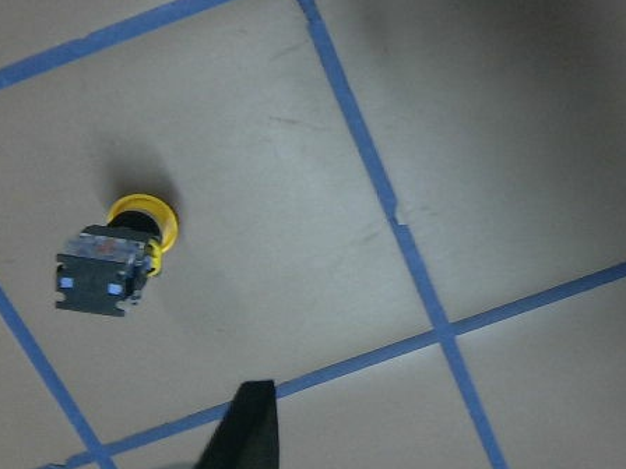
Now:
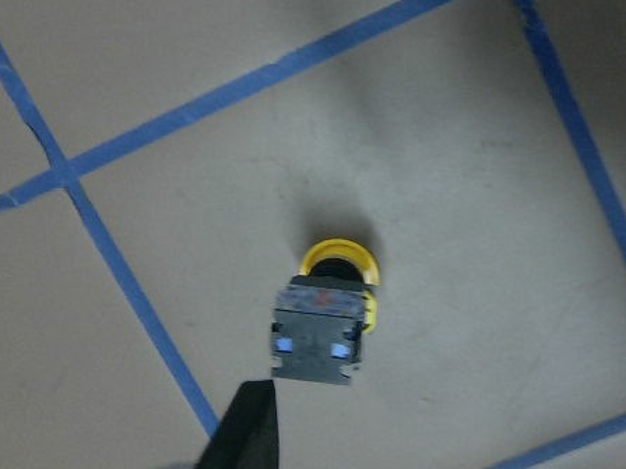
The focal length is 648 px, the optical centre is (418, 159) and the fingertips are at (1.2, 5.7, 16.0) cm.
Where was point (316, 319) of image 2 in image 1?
[94, 263]
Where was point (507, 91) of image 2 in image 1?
[292, 77]
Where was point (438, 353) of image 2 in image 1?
[231, 293]
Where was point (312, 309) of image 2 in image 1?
[92, 255]
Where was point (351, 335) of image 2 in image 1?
[126, 277]
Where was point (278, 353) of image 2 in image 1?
[61, 290]
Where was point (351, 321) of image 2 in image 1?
[126, 266]
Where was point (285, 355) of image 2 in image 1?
[67, 291]
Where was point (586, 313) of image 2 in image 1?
[356, 263]
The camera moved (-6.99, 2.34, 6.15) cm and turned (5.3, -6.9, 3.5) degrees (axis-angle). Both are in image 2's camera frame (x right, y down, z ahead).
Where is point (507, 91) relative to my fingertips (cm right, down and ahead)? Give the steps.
Same point in image 1: (292, 77)
Lens distortion: small
Without the rotation = (292, 77) rotated by (-5.3, 6.9, -3.5) degrees = (369, 144)
Parallax in x = 369 − 507 = -138 px
Pixels from centre = 369 − 418 = -49 px
Depth = (focal length × move right − pixels from centre × move ahead) / parallax = (648 × (-6.99) − (-49) × 6.15) / (-138) = (-4529.52 − (-301.35)) / (-138) = -4228.17 / (-138) = 30.6 cm
Right of the camera = (x − centre x) × depth / focal length = (507 − 418) × 30.6 / 648 = 4.2 cm
Down from the camera = (y − centre y) × depth / focal length = (91 − 159) × 30.6 / 648 = -3.2 cm
Offset = (right, down, depth) − fingertips = (4.2, -3.2, 30.6) − (1.2, 5.7, 16.0) = (3.0, -8.9, 14.6) cm
Would the fingertips close on that exact spot? no
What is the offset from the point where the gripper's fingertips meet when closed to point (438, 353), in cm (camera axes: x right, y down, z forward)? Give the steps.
Same point in image 1: (231, 293)
Lens distortion: small
Without the rotation = (231, 293) rotated by (-5.3, 6.9, -3.5) degrees = (320, 361)
Parallax in x = 320 − 438 = -118 px
Pixels from centre = 320 − 418 = -98 px
Depth = (focal length × move right − pixels from centre × move ahead) / parallax = (648 × (-6.99) − (-98) × 6.15) / (-118) = (-4529.52 − (-602.7)) / (-118) = -3926.82 / (-118) = 33.3 cm
Right of the camera = (x − centre x) × depth / focal length = (438 − 418) × 33.3 / 648 = 1.0 cm
Down from the camera = (y − centre y) × depth / focal length = (353 − 159) × 33.3 / 648 = 10.0 cm
Offset = (right, down, depth) − fingertips = (1.0, 10.0, 33.3) − (1.2, 5.7, 16.0) = (-0.2, 4.3, 17.3) cm
Would the fingertips close on that exact spot? no
